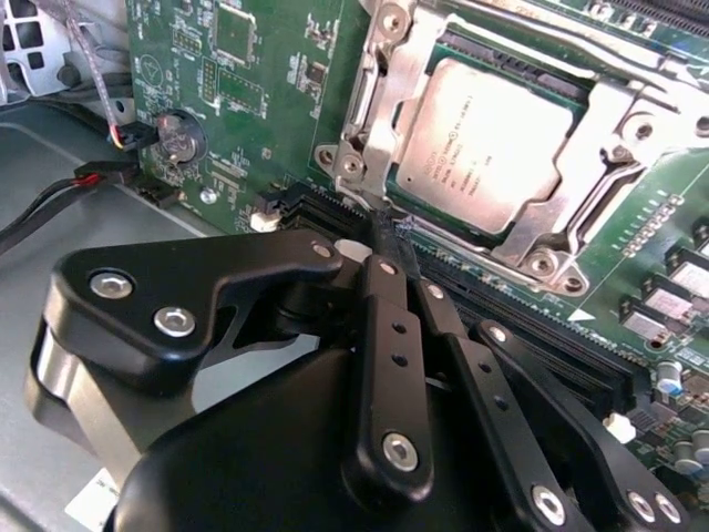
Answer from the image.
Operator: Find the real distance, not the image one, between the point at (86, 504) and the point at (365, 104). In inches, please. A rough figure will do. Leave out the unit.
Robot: 6
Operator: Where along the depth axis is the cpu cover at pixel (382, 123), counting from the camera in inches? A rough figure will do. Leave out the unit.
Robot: 5
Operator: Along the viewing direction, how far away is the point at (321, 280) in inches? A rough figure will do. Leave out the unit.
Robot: 4
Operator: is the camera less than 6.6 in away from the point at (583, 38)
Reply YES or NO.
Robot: YES
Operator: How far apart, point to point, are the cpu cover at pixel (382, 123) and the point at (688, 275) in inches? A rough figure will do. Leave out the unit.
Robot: 4
